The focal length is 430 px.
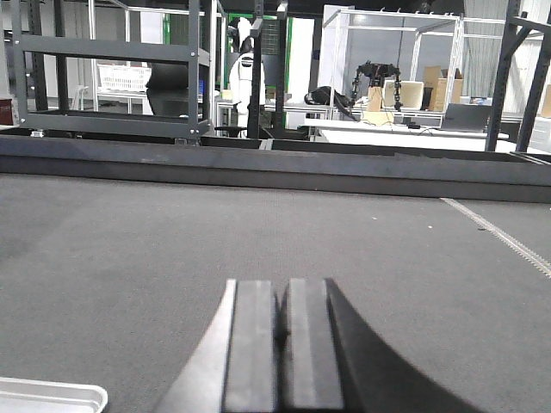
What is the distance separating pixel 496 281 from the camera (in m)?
0.542

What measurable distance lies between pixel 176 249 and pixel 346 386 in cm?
54.2

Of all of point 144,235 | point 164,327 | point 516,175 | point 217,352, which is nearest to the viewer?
point 217,352

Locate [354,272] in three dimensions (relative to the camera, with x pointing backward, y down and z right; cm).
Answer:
(-55.0, 10.4, 10.4)

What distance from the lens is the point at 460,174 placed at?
34.91 inches

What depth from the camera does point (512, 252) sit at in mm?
643

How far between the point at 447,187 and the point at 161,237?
59.9 cm

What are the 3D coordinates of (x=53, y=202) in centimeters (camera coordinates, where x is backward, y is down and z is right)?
(-76.7, 1.8, -39.9)

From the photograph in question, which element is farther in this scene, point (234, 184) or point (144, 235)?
point (234, 184)

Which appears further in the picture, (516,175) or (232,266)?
(516,175)

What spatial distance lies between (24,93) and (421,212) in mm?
1364

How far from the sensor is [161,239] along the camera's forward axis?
623mm

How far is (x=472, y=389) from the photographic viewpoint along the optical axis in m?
0.350

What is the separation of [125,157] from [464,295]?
0.717 metres

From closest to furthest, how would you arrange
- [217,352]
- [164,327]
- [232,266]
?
[217,352]
[164,327]
[232,266]

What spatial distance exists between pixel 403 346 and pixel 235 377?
369 mm

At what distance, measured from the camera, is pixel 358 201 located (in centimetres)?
84.7

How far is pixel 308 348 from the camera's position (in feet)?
0.281

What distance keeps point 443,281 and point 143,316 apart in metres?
0.362

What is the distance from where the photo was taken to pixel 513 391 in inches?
13.76

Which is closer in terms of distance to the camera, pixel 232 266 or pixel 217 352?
pixel 217 352

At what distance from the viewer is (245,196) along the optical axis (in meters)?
0.850

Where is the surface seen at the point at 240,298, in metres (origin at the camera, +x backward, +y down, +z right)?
(-0.101, 0.025, -0.008)
